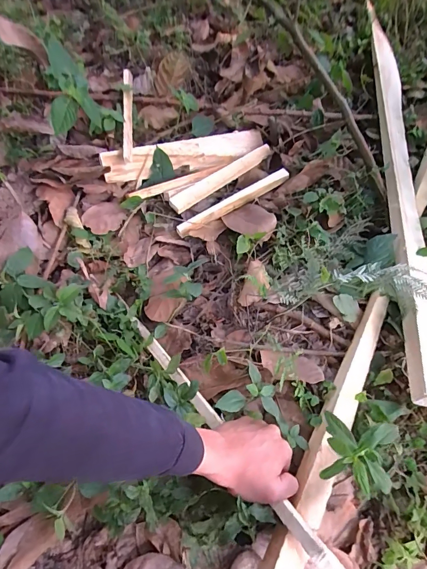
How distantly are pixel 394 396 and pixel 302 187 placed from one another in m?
0.42

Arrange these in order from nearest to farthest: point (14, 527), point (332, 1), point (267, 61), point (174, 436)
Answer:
point (174, 436) → point (14, 527) → point (267, 61) → point (332, 1)

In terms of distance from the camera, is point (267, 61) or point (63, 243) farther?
point (267, 61)

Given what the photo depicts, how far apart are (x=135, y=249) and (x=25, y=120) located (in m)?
0.36

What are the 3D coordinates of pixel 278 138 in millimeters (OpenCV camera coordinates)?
(130, -291, 753)

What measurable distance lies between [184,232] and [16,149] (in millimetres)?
378

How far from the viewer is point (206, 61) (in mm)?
915

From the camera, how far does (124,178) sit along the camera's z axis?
73.4 cm

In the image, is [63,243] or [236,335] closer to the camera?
[236,335]

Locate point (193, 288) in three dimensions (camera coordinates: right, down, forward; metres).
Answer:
(-0.030, 0.007, 0.576)

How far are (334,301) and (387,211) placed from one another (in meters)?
0.23

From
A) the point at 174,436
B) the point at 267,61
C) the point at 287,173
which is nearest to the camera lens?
the point at 174,436

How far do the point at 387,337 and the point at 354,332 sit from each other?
46 mm

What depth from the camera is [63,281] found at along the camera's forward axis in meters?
0.62

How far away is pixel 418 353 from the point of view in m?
0.51

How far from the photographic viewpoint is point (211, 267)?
64.2cm

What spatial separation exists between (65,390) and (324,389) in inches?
14.38

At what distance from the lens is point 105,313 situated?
609mm

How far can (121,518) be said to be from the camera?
1.375 feet

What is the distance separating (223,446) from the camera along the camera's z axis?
435mm

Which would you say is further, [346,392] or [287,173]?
[287,173]

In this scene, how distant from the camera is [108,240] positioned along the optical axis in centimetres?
68.7

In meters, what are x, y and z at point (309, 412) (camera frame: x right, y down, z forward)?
(0.131, 0.173, 0.512)
